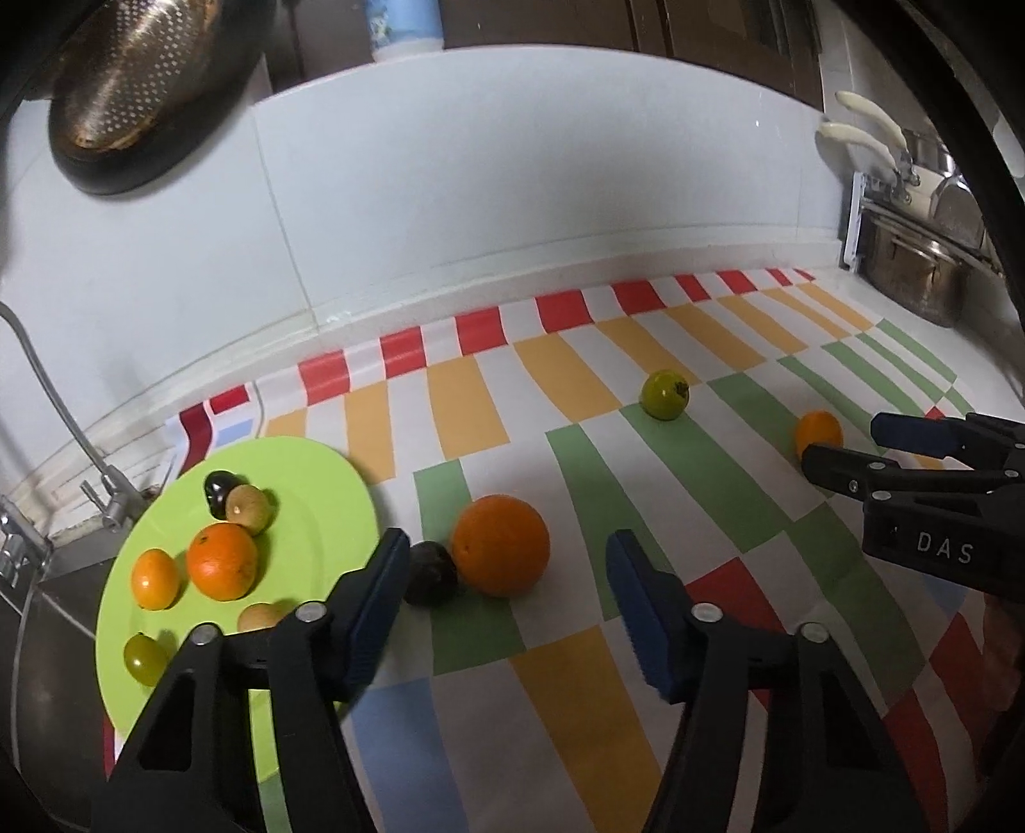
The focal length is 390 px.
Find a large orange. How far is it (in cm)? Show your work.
Pixel: (500, 548)
Endpoints: (478, 590), (523, 501)
Size in the image = sqrt((523 - 478)**2 + (590 - 501)**2) = 100 px
True size ~ 3.8 cm
Depth = focal length * true size / size in the image = 390 * 3.8 / 100 = 14.8 cm
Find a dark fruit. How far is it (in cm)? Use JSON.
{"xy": [432, 585], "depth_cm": 14.5}
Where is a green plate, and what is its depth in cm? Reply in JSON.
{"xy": [321, 533], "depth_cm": 17.7}
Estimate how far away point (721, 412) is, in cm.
21.8
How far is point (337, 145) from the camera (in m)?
0.21
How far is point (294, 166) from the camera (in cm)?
21.0
